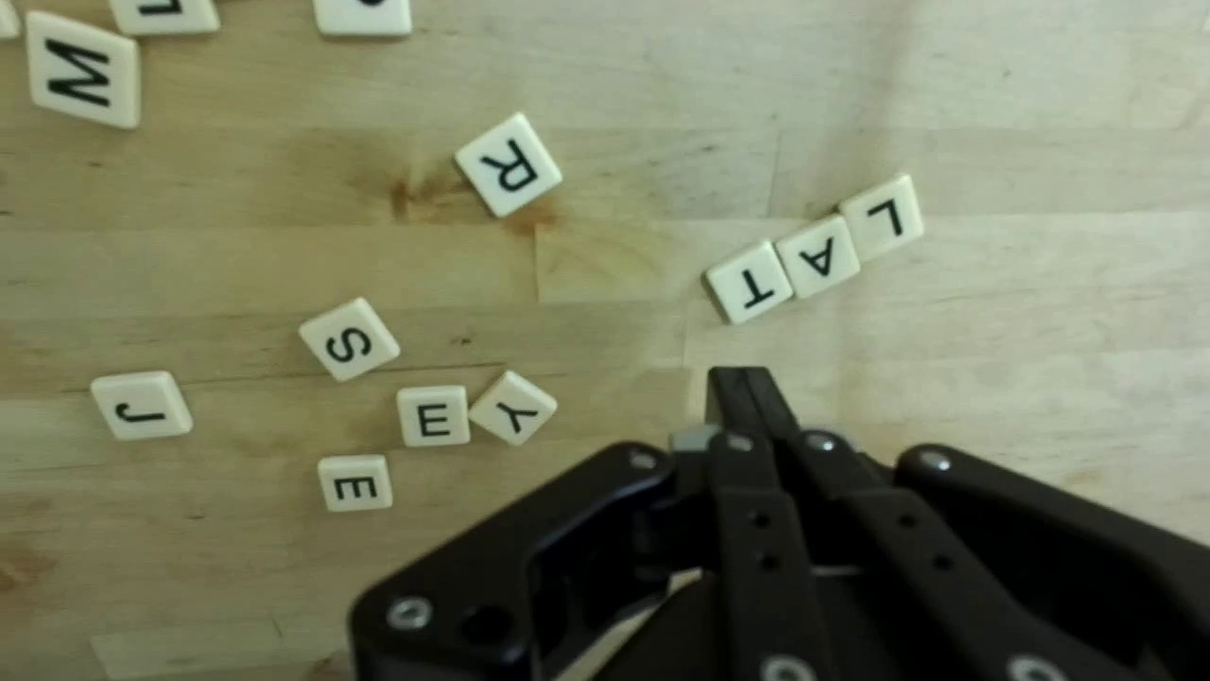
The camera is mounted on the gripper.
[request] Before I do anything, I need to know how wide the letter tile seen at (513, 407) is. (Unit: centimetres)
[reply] approx. 1.9cm
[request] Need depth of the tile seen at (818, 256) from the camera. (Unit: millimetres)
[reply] approx. 186mm
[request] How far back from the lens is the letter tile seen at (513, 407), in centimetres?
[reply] approx. 19.8cm
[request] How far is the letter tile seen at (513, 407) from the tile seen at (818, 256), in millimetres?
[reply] approx. 94mm
